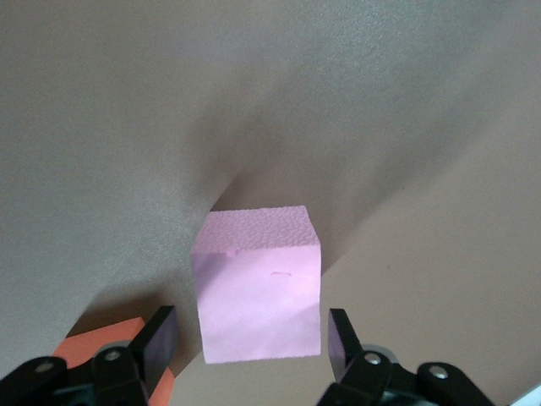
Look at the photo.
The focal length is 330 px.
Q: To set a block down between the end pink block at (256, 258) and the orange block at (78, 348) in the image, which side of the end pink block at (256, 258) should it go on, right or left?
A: Left
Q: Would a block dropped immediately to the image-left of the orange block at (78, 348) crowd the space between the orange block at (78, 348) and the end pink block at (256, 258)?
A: No
